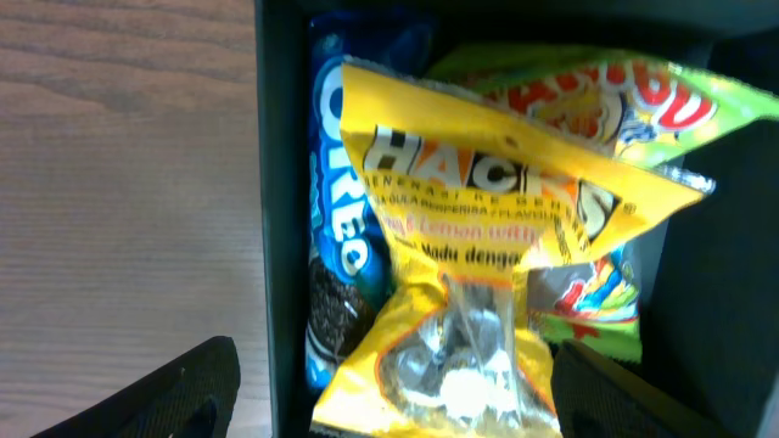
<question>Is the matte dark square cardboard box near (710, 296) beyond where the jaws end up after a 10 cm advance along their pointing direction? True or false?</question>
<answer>False</answer>
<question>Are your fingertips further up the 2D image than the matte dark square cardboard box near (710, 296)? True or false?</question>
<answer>False</answer>
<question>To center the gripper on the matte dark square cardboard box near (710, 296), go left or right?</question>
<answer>Right</answer>
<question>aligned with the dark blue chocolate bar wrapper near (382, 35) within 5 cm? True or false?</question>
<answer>False</answer>
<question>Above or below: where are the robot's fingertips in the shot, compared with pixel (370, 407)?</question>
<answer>Above</answer>
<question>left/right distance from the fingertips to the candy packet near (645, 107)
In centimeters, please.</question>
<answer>Right: 9.2 cm</answer>
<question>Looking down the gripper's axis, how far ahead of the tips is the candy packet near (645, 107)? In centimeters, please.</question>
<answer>Approx. 7.5 cm</answer>
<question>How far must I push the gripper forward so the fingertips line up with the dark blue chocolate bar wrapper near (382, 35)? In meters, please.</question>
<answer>Approx. 0.101 m</answer>
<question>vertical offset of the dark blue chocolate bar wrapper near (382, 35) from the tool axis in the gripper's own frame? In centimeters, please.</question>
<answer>Up: 6.9 cm</answer>
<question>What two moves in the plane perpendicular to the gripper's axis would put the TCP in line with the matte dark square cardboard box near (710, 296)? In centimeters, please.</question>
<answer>Right: 14.6 cm / down: 3.8 cm</answer>
